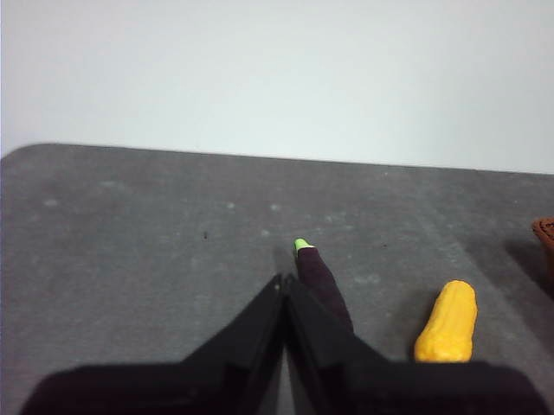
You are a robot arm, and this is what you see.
[request] In a left-right flipped copy of this picture, which side would the corn cob located at (449, 322) be on relative to the eggplant located at (322, 282), left or right?
[reply] Left
[request] To give the corn cob located at (449, 322) more sideways clearance from the eggplant located at (322, 282), which way should the corn cob located at (449, 322) be slid in the image, right or left?
[reply] Right
